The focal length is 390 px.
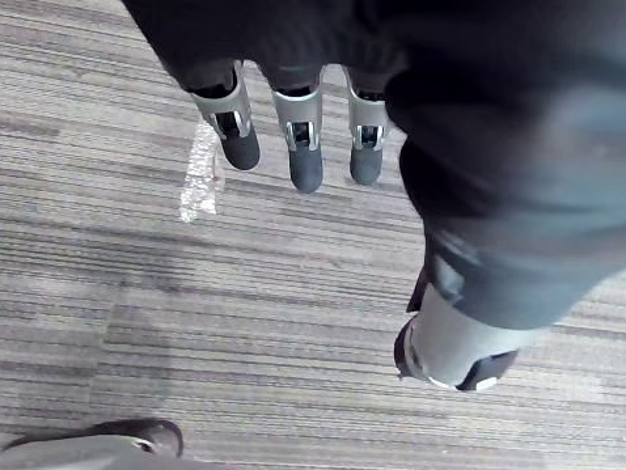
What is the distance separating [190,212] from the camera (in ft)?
1.752

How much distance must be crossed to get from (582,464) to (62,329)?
67.3 centimetres

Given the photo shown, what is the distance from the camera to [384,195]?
0.567m

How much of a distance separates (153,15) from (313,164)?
109mm

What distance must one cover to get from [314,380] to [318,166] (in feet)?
1.227

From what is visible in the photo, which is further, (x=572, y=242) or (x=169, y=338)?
(x=169, y=338)

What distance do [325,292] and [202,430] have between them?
212 millimetres

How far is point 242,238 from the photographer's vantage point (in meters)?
0.531

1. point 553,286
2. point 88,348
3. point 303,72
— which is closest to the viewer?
point 553,286

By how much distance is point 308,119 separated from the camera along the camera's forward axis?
0.493 feet

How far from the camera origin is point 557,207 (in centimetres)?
5.8

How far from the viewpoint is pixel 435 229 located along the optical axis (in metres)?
0.069

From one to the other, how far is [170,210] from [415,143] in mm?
507

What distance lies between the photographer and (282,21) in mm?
73

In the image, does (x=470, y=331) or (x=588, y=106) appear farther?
(x=470, y=331)

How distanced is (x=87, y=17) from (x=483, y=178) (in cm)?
70.7

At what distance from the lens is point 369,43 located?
7.1 cm

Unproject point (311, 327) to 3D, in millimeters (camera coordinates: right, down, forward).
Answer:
(0, 120, 508)

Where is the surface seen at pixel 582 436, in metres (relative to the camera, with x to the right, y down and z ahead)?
(0.365, 0.274, 0.501)

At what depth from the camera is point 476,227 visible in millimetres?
64

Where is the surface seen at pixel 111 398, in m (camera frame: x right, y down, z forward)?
(-0.223, 0.185, 0.471)

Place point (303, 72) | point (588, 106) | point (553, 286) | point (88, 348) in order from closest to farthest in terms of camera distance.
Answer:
point (588, 106) → point (553, 286) → point (303, 72) → point (88, 348)

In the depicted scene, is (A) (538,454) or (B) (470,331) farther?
(A) (538,454)
